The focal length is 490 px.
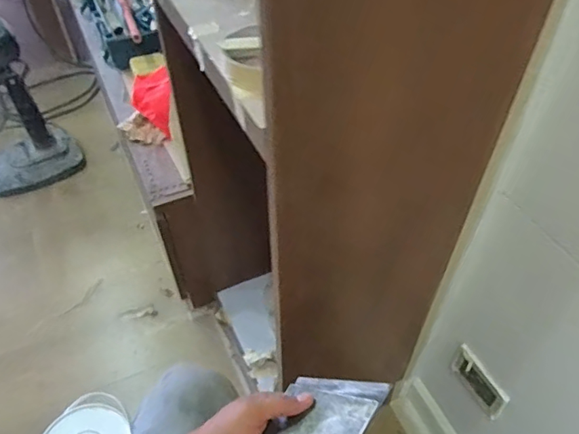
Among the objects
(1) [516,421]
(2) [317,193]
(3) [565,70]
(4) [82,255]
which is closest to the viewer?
(2) [317,193]

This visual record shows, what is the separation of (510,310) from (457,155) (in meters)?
0.421

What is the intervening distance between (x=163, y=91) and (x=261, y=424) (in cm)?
85.7

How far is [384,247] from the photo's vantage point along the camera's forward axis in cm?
62.2

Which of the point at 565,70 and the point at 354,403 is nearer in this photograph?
the point at 354,403

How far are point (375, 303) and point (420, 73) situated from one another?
0.378 m

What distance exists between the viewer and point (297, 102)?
0.428 metres

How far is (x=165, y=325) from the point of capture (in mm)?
1268

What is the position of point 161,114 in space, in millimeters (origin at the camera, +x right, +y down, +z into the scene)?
(-289, -226, 1137)

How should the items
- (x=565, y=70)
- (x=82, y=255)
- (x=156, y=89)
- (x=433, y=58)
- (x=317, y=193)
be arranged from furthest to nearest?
(x=82, y=255) → (x=156, y=89) → (x=565, y=70) → (x=317, y=193) → (x=433, y=58)

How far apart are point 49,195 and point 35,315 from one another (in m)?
0.483

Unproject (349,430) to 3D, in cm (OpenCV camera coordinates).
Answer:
(5.7, 20.4, 45.4)

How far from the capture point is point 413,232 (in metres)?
0.630

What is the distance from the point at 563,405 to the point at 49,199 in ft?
4.928

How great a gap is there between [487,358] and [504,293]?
0.134 metres

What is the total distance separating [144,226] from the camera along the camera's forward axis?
1.517 meters

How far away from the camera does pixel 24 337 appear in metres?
1.222

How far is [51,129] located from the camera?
5.500ft

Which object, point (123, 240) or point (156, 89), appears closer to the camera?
point (156, 89)

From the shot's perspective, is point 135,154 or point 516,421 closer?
point 516,421

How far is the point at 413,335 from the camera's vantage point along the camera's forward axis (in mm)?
884

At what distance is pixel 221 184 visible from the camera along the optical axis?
103.2 cm

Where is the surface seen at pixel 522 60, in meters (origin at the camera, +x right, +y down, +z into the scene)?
(0.233, -0.155, 0.511)
